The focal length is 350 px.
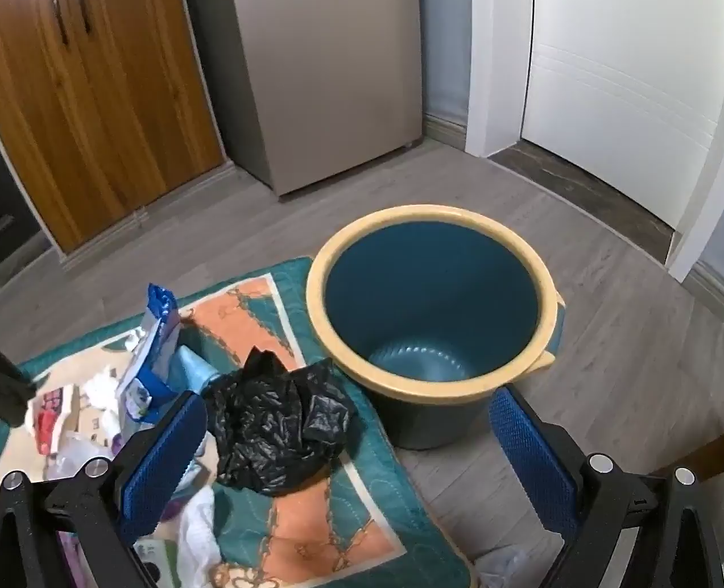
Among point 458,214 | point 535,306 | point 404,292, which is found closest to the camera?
point 535,306

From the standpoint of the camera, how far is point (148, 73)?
2.152 ft

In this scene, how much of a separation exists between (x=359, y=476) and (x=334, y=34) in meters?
0.912

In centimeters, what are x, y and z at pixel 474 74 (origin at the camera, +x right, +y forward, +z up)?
(35.1, 88.6, 67.4)

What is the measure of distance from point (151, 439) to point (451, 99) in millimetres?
1216

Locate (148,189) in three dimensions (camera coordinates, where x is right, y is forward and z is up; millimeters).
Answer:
(-622, 858, 308)

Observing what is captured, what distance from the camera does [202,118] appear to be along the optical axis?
84.5cm

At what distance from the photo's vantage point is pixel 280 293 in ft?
1.253

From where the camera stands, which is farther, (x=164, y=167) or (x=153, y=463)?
(x=164, y=167)

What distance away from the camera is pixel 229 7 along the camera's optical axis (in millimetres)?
534

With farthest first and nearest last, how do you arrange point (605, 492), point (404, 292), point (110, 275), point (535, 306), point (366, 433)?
point (110, 275)
point (404, 292)
point (535, 306)
point (366, 433)
point (605, 492)

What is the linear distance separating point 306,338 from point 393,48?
2.977 ft

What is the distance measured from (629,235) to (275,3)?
109.3 centimetres

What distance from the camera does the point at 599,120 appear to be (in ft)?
2.823

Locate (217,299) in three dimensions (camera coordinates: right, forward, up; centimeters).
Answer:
(-16.9, 38.6, -0.7)

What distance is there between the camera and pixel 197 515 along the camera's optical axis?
0.683 ft

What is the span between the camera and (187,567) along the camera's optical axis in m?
0.181

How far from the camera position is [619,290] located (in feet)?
2.153

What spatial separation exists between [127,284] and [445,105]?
1126 mm

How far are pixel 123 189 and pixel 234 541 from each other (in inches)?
38.03

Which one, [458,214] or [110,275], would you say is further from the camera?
[110,275]

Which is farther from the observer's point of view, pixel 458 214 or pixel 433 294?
pixel 433 294

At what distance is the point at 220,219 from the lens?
3.019 feet
